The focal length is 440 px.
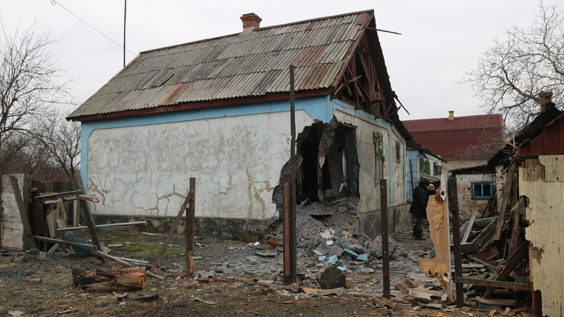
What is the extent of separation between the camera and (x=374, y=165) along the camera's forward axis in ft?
44.8

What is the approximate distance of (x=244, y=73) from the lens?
12296mm

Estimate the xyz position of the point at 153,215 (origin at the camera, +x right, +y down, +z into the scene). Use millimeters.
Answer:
(-3655, 1627, 12561)

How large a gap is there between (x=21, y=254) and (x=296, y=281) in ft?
18.4

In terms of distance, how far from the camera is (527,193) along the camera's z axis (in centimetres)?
519

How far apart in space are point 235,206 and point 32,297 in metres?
5.81

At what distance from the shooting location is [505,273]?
18.5 feet

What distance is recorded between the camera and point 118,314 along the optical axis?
16.8 feet

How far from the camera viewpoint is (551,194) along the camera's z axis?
5120 mm

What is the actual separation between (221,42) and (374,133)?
6.04 metres

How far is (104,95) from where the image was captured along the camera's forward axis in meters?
14.5

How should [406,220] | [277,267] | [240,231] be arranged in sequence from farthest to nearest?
[406,220], [240,231], [277,267]

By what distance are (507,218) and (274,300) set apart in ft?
15.8

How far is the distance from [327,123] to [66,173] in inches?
945

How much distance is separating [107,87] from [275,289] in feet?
36.7

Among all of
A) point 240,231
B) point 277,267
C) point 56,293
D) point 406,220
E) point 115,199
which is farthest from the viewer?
point 406,220

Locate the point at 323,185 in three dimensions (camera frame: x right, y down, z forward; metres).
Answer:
(1.30, 0.83, 13.72)

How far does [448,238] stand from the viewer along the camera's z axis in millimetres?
5712

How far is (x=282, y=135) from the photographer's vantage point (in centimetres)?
1071

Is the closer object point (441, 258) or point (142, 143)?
point (441, 258)

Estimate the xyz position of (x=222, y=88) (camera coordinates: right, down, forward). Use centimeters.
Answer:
(-160, -188, 1185)

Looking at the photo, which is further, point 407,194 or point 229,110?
point 407,194

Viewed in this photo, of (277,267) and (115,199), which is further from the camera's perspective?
(115,199)
